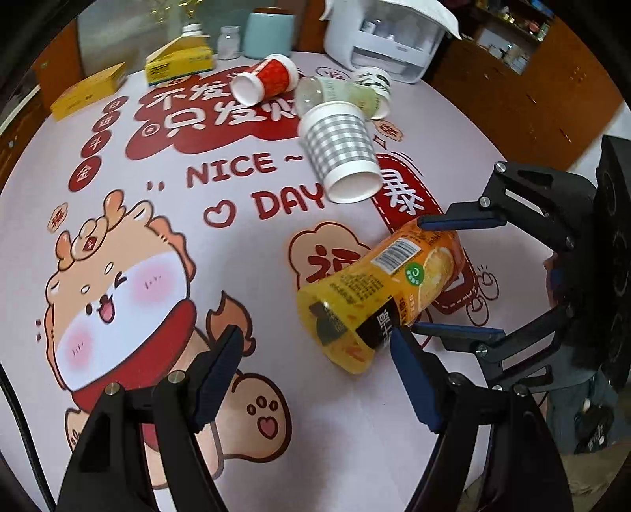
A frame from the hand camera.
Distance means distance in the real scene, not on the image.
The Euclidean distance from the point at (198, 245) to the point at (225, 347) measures 0.11 metres.
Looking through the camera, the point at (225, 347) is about 0.09 metres away.
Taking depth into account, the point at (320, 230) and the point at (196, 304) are 0.12 metres apart.
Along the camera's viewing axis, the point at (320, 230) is 0.21 metres out.
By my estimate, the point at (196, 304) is 0.16 metres from the camera.
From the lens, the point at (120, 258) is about 0.16 metres away.
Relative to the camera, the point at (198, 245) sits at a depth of 0.18 metres.
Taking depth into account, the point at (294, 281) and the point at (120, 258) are 0.15 metres apart.
